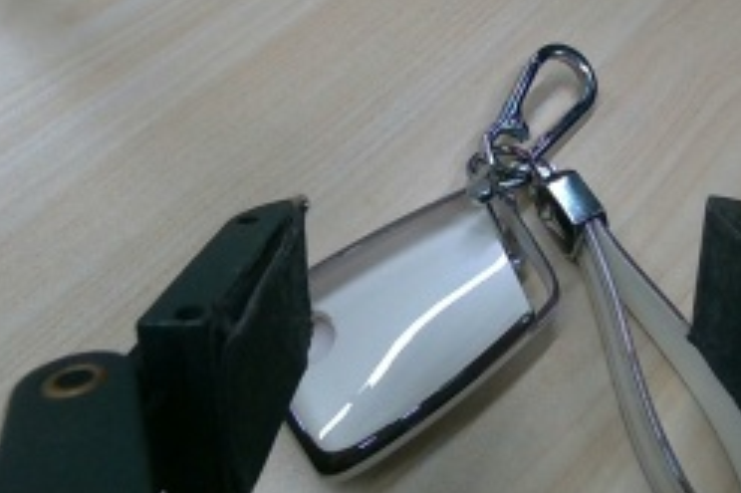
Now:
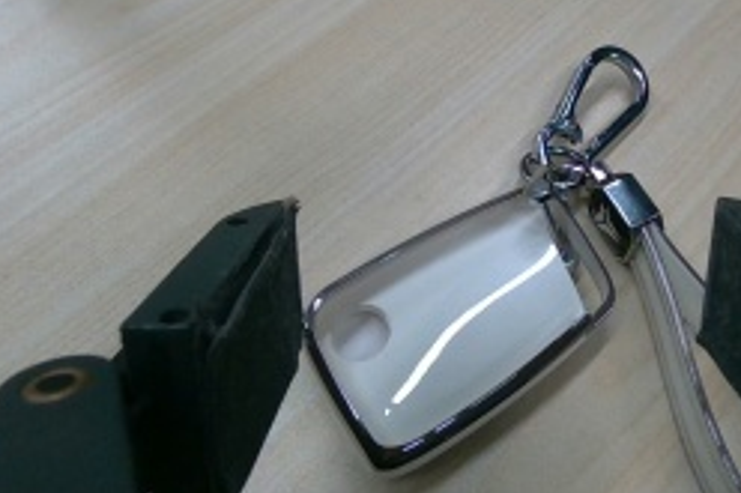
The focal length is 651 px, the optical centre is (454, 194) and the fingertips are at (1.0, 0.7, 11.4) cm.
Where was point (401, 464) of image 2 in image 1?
[348, 468]
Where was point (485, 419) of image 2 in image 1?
[433, 420]
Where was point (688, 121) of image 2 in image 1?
[636, 116]
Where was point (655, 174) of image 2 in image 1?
[603, 171]
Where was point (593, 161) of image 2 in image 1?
[539, 159]
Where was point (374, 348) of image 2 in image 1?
[320, 352]
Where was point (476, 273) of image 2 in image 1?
[424, 274]
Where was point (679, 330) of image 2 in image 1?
[622, 325]
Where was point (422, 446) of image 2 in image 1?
[368, 449]
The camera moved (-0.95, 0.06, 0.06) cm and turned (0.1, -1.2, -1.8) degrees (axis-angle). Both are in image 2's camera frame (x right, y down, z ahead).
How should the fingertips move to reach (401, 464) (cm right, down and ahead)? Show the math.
Match in image 1: (348, 468)
Lens distortion: small
With the camera's turn undone = (348, 468) rotated by (-0.1, 1.2, 1.8) degrees = (353, 465)
Shift in x = 353 - 401 = -48 px
Pixels from centre = 353 - 454 = -101 px
Depth = (focal length · move right - pixels from centre · move ahead) / shift = (651 · (-0.95) - (-101) · 0.06) / (-48) = (-618.45 - (-6.06)) / (-48) = -612.39 / (-48) = 12.8 cm
Right of the camera = (x - centre x) · depth / focal length = (401 - 454) · 12.8 / 651 = -1.0 cm
Down from the camera = (y - centre y) · depth / focal length = (464 - 194) · 12.8 / 651 = 5.3 cm
From the fingertips = (right, down, depth) - fingertips = (-1.0, 5.3, 12.8) - (1.0, 0.7, 11.4) = (-2.0, 4.6, 1.4) cm
Between the fingers? no
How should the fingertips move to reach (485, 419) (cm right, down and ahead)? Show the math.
Match in image 1: (433, 420)
Lens distortion: small
With the camera's turn undone = (433, 420) rotated by (-0.1, 1.2, 1.8) degrees = (440, 421)
Shift in x = 440 - 485 = -45 px
Pixels from centre = 440 - 454 = -14 px
Depth = (focal length · move right - pixels from centre · move ahead) / shift = (651 · (-0.95) - (-14) · 0.06) / (-45) = (-618.45 - (-0.84)) / (-45) = -617.61 / (-45) = 13.7 cm
Right of the camera = (x - centre x) · depth / focal length = (485 - 454) · 13.7 / 651 = 0.7 cm
Down from the camera = (y - centre y) · depth / focal length = (419 - 194) · 13.7 / 651 = 4.7 cm
From the fingertips = (right, down, depth) - fingertips = (0.7, 4.7, 13.7) - (1.0, 0.7, 11.4) = (-0.3, 4.0, 2.3) cm
Between the fingers? no
